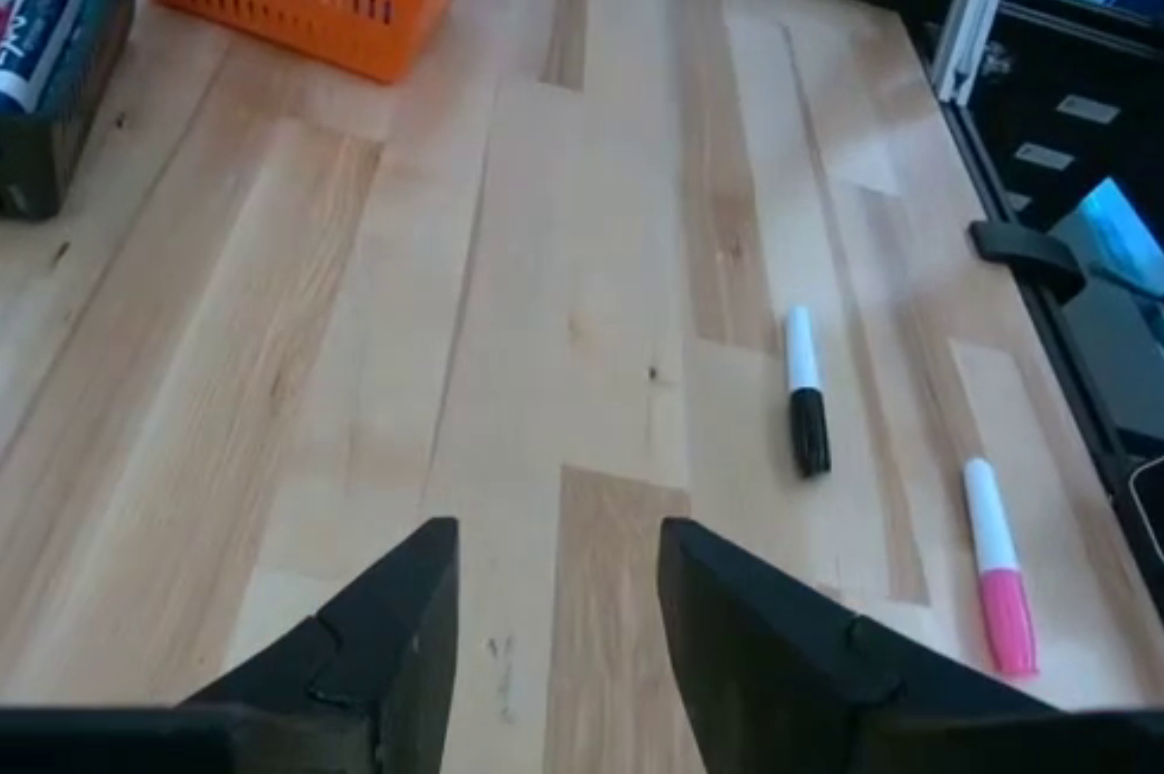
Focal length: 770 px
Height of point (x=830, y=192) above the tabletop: 0 millimetres.
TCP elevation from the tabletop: 113 millimetres.
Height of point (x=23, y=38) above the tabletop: 31 millimetres.
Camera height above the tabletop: 209 millimetres.
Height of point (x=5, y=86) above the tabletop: 33 millimetres.
